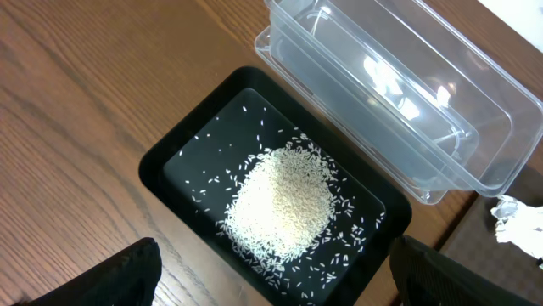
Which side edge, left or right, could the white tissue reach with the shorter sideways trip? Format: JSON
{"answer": "right"}
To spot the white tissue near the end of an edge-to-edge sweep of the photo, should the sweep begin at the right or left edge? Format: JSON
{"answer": "left"}
